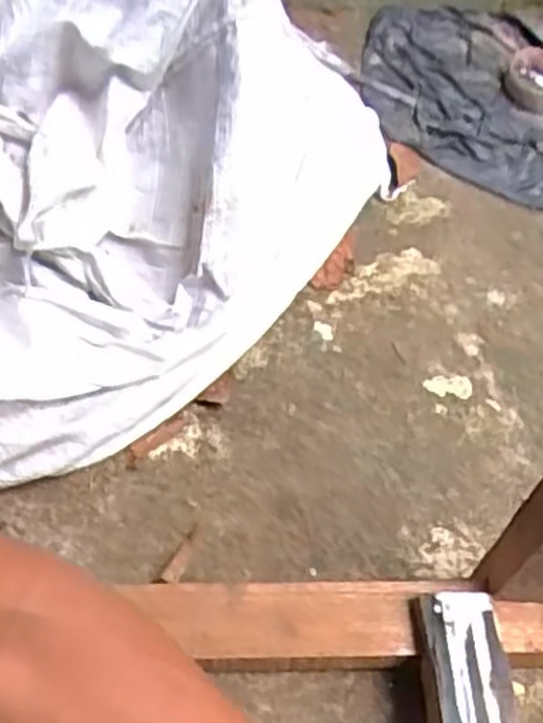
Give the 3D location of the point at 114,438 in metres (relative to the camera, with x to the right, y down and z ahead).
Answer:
(-0.132, 0.065, 0.713)

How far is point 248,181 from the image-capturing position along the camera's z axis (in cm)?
75.8

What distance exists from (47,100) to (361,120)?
0.36 metres

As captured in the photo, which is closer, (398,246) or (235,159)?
(235,159)

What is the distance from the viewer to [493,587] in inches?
25.12

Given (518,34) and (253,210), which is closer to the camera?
(253,210)

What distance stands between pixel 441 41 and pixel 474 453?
638 mm

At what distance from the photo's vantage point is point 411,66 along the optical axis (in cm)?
113.5

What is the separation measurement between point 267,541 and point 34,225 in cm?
33.2

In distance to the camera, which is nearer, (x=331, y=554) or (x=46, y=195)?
(x=331, y=554)

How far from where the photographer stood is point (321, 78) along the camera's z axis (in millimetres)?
1027

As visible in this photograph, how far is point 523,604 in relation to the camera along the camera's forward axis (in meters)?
0.65

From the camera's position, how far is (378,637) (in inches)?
24.37

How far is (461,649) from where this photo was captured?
606 millimetres

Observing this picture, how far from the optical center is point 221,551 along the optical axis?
0.69 metres

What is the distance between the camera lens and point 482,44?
118.9cm

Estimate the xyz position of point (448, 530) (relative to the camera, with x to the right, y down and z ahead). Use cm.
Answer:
(14.8, 14.3, 72.0)

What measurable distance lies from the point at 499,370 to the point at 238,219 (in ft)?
0.95

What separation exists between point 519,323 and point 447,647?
38.7cm

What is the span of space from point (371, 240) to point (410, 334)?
127mm

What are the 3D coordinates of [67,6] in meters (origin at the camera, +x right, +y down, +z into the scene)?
(-0.190, -0.325, 0.827)

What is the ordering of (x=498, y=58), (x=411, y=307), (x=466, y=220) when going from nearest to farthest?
(x=411, y=307), (x=466, y=220), (x=498, y=58)

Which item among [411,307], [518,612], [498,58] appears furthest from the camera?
[498,58]
